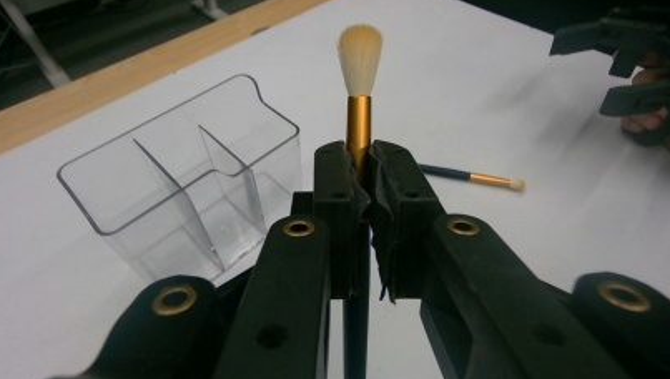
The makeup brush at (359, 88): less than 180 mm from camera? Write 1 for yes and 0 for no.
1
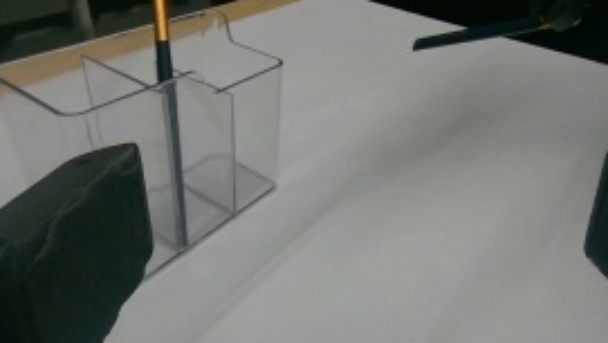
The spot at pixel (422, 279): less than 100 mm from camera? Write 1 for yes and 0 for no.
0
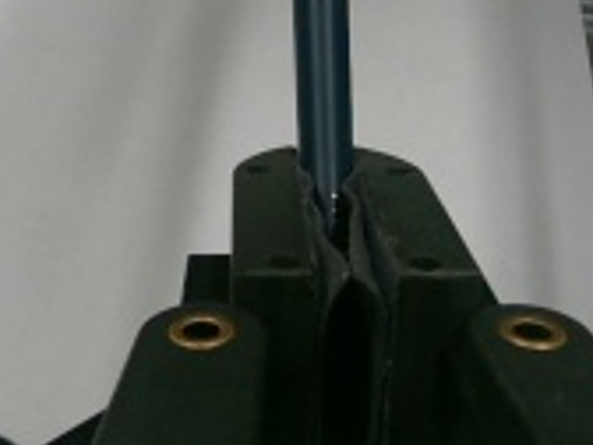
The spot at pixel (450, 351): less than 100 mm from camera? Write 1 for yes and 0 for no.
1
